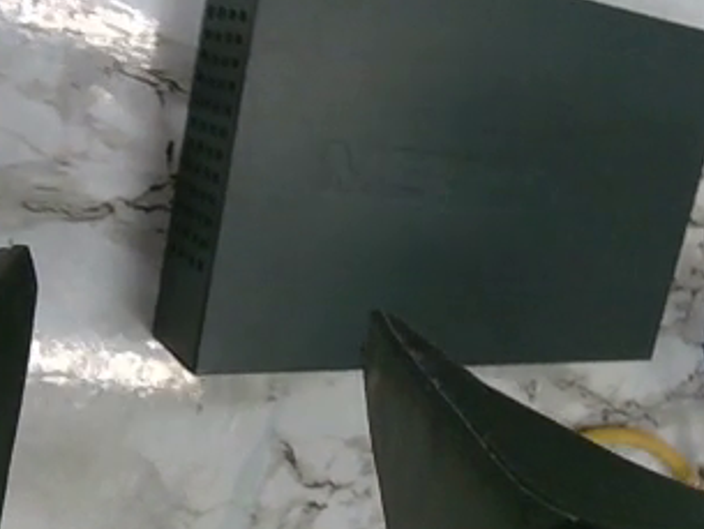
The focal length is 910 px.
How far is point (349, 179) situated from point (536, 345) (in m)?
0.086

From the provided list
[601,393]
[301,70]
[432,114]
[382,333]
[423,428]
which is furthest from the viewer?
[601,393]

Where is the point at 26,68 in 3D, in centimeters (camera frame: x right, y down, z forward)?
(-6.9, -4.2, 18.3)

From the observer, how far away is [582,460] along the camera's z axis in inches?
3.58

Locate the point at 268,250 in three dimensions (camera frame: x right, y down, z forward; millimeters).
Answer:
(-19, -3, 201)

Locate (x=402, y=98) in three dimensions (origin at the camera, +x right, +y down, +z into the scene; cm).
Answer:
(1.1, -3.8, 21.0)

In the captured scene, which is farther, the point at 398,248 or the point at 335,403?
the point at 335,403

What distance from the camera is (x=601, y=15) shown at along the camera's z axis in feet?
0.782

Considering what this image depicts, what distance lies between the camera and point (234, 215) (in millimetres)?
193

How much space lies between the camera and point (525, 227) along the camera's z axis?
9.66 inches

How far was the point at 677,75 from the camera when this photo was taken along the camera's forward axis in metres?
0.262

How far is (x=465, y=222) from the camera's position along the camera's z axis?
23.3 centimetres

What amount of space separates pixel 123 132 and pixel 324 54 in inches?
1.91

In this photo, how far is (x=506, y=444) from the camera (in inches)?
3.69

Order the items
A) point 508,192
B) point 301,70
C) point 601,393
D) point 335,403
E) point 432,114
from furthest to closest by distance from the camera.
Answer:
point 601,393 → point 335,403 → point 508,192 → point 432,114 → point 301,70

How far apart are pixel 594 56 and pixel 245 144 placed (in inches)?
4.07

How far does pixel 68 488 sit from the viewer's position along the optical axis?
0.713 feet

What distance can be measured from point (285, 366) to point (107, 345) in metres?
0.043

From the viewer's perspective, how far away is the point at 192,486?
23.9 cm

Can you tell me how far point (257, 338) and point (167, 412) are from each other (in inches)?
1.53

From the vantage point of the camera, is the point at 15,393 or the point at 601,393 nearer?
the point at 15,393

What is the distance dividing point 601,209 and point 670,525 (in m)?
0.198

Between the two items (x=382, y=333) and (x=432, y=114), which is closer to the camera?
(x=382, y=333)
